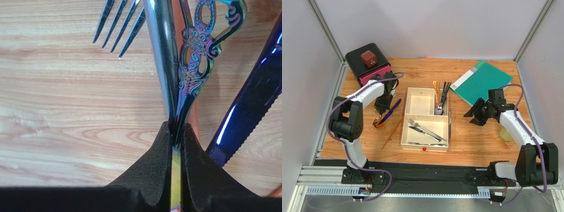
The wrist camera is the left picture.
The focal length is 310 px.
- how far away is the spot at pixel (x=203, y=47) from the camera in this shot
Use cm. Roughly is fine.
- 12 centimetres
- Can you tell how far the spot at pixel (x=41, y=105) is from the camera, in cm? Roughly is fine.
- 26 centimetres
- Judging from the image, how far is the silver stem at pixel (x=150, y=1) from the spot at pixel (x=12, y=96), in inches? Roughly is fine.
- 7 inches
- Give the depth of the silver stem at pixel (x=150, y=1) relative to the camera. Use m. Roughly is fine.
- 0.11 metres
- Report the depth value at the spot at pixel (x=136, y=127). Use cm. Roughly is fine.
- 24 centimetres
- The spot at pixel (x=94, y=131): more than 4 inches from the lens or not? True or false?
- true
